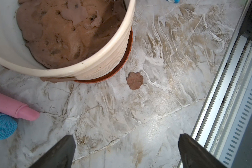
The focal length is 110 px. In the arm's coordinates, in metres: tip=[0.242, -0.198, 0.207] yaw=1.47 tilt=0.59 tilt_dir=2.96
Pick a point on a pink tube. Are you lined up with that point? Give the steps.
Pink tube: pixel (0, 101)
Where the gripper would land: (123, 107)
Offset right in the picture ≈ -0.271 m
Offset up in the picture ≈ 0.019 m
Picture right, in the arm's axes = (cos(yaw), sin(yaw)) = (cos(1.47), sin(1.47)) = (0.101, 0.995)
Picture up, in the arm's axes = (-sin(yaw), cos(yaw)) = (-0.995, 0.101)
Move = offset right × picture right + offset up × picture up = -0.271 × (0.101, 0.995) + 0.019 × (-0.995, 0.101) = (-0.046, -0.268) m
Goal = tip + move = (0.242, -0.198) + (-0.046, -0.268) = (0.196, -0.466) m
Length of the move = √((-0.046)² + (-0.268)²) = 0.272 m
Lined up (within 0.02 m)? 0.272 ≥ 0.02, so no
